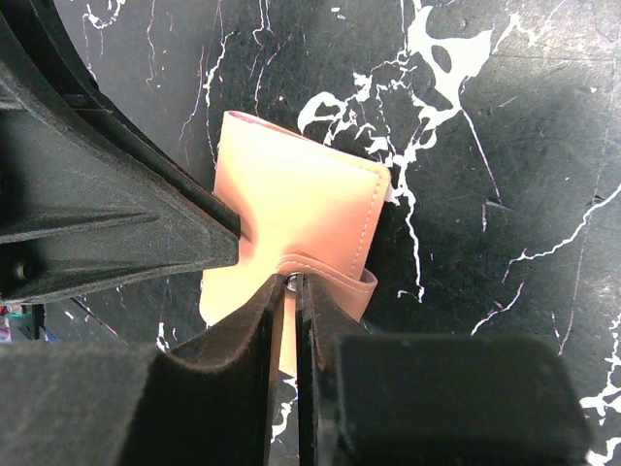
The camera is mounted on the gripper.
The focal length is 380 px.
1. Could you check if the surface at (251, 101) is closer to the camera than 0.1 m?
No.
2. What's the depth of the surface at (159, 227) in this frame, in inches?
5.4 in.
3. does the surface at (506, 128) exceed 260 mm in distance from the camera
No.
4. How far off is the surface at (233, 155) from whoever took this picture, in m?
0.155 m.
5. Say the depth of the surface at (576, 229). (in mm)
119 mm.
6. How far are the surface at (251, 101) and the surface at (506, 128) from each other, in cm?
10.2 cm.
